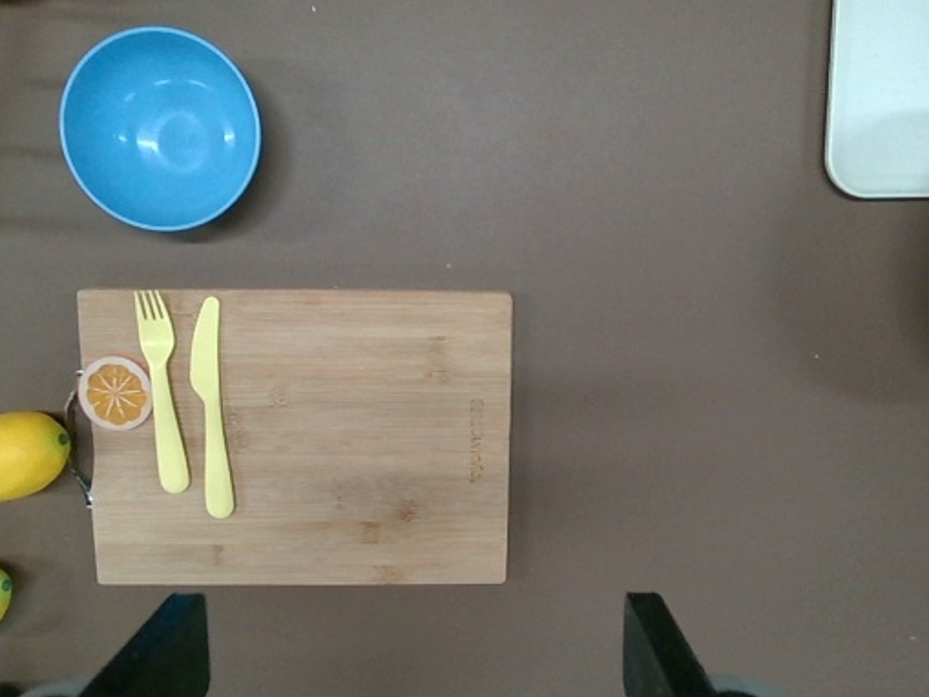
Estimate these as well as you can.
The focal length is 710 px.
**How about the orange at (114, 384), does it exceed 3 centimetres across?
[A] Yes [B] No**
A

**What's the z-distance of the orange at (114, 384) from the camera?
[A] 105 centimetres [B] 54 centimetres**
B

